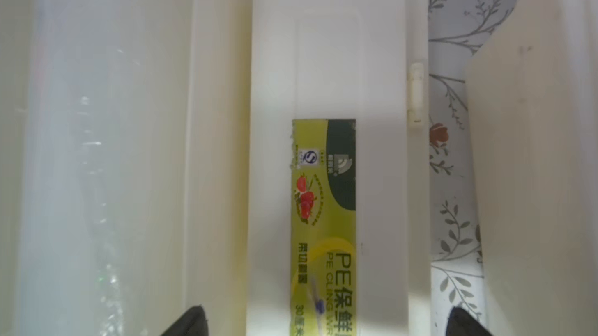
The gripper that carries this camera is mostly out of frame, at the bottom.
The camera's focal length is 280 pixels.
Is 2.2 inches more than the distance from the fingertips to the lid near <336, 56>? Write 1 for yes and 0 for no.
0
